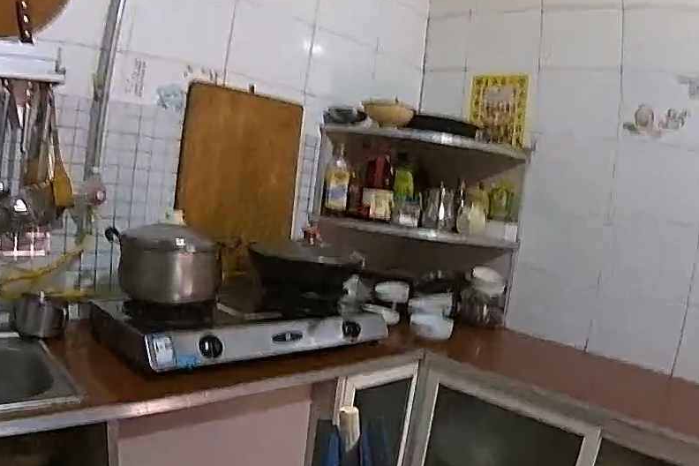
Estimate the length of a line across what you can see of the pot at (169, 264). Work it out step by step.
True size: about 18.8 cm
Opposite edges: (159, 222), (179, 305)
Apparent size = sqrt((179 - 159)^2 + (305 - 222)^2) = 85 px
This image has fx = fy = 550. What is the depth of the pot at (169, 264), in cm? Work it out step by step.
Depth = focal length * true size / apparent size = 550 * 18.8 / 85 = 121.6 cm
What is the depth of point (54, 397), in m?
0.861
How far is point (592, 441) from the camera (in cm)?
118.5
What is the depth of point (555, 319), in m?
1.834
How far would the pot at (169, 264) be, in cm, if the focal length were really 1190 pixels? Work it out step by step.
Depth = focal length * true size / apparent size = 1190 * 18.8 / 85 = 263.2 cm
